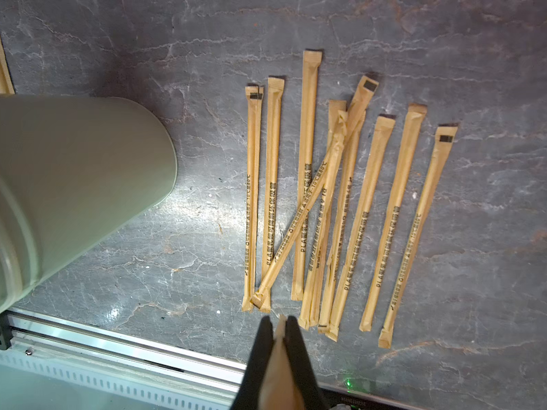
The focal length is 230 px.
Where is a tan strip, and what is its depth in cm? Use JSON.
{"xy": [446, 133], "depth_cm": 19.9}
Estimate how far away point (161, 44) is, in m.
0.199
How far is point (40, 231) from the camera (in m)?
0.111
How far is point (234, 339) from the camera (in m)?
0.311
